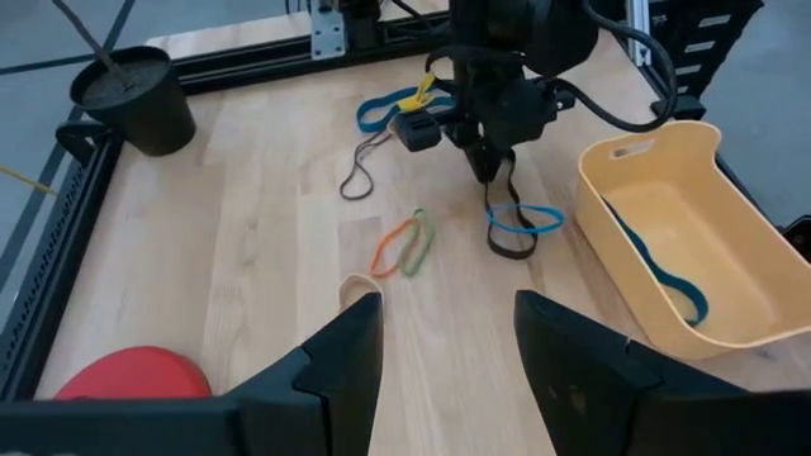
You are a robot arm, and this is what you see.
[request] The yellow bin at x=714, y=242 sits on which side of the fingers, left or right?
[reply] Pretty sure it's right.
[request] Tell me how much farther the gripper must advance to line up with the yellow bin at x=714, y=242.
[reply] Looks like 27.3 centimeters.
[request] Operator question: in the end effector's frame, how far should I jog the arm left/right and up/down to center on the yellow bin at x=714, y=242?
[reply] Move 28.6 centimeters to the right and 8.9 centimeters down.
